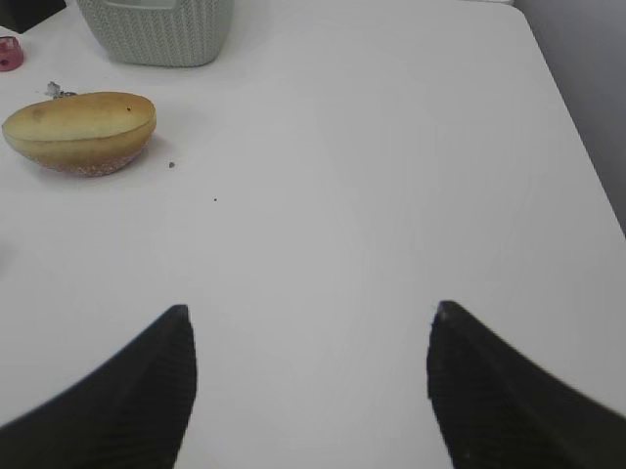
In your own frame, how far and which ways do you need to move to touch the pen holder at (170, 33), in centimeters? Return JSON. Positive means right and down and forward.
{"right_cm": -13.1, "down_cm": -3.9, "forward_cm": 42.0}

Where's the bread relative to the claw, left or right? Return JSON.
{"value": "left"}

How far ahead, along the approach direction, is the bread from the gripper fingers, in centimeters? Return JSON.
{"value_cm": 28.5}

